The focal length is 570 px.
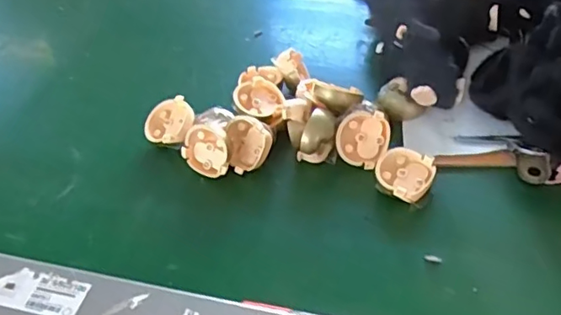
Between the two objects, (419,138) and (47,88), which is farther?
(47,88)

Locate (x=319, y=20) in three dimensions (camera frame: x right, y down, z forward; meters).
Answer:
(0.048, -0.167, 0.691)

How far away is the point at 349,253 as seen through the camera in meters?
0.456

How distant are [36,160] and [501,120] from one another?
449 mm

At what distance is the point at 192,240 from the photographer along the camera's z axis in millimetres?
487

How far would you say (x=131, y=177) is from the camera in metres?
0.537

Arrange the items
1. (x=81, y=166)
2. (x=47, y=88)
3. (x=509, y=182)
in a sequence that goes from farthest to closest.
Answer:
(x=47, y=88), (x=81, y=166), (x=509, y=182)

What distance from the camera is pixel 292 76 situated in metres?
0.574

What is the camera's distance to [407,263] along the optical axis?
443 mm

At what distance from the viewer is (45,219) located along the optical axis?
0.508 metres

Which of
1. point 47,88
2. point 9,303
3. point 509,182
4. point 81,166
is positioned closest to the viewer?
point 9,303

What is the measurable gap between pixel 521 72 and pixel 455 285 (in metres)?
0.201

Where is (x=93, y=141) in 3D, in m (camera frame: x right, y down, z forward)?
(-0.189, -0.016, 0.572)

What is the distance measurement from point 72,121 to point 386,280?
14.18 inches

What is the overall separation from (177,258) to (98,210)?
0.315 ft

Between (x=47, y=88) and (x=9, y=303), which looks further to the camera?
(x=47, y=88)

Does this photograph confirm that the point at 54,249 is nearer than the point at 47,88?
Yes

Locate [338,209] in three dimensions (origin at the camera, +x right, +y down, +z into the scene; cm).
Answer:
(5.1, 4.6, 49.8)

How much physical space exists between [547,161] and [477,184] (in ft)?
0.206

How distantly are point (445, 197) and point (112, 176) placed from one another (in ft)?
1.006

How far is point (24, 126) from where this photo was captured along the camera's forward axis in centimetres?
60.0

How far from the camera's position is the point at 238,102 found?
0.543 m

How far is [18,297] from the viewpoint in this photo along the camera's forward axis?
424 mm
